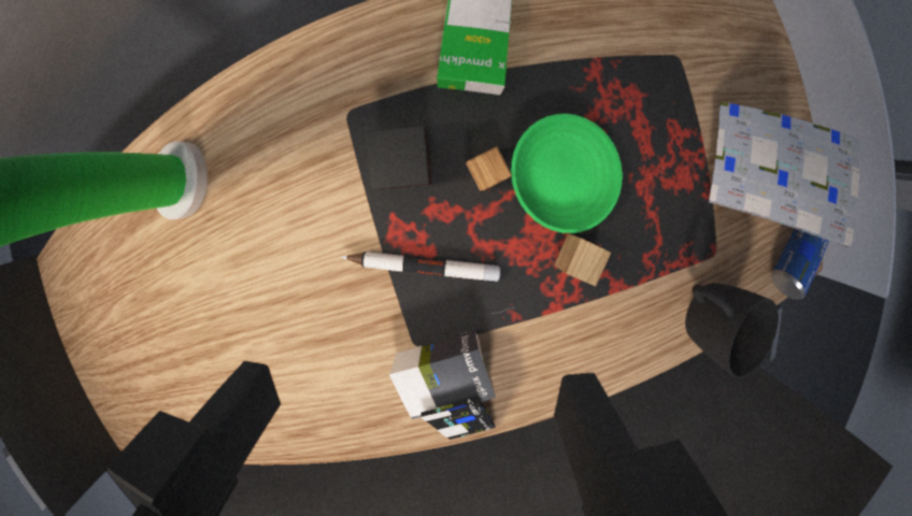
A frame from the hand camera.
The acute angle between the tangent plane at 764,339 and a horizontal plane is 89 deg.
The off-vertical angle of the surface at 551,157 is 90 deg.
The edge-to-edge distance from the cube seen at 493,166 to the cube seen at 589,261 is 8.1 centimetres.
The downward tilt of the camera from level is 78 deg.
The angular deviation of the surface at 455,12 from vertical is 90 deg.
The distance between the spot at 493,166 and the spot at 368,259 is 13.8 centimetres.
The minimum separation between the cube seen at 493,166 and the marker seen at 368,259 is 6.7 centimetres.
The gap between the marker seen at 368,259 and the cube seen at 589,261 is 5.6 centimetres.
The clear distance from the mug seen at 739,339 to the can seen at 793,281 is 9.2 centimetres.
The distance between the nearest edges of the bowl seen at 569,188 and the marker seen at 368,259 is 5.5 centimetres.
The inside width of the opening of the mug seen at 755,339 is 9.0 centimetres.
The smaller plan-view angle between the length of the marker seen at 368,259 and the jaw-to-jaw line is 6 deg.
